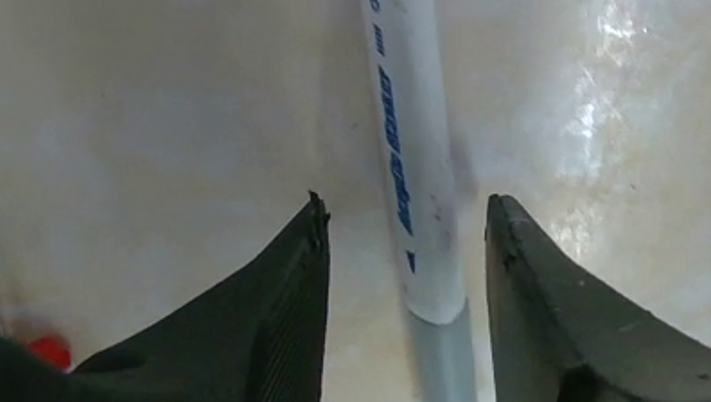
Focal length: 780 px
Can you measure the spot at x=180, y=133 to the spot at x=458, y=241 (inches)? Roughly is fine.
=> Around 2 in.
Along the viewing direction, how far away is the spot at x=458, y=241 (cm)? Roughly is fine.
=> It's roughly 16 cm from the lens.
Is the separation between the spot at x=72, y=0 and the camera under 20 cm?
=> yep
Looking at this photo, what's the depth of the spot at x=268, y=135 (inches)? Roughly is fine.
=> About 6 in.
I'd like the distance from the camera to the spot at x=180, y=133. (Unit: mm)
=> 148 mm from the camera.
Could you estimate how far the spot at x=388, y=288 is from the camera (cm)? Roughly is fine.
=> The depth is 17 cm.
